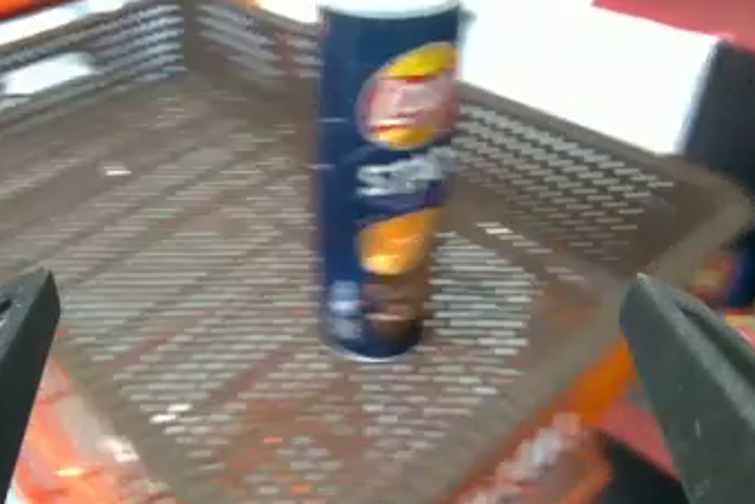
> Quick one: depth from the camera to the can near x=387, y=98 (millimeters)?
About 309 millimeters
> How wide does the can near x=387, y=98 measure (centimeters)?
About 5.9 centimeters
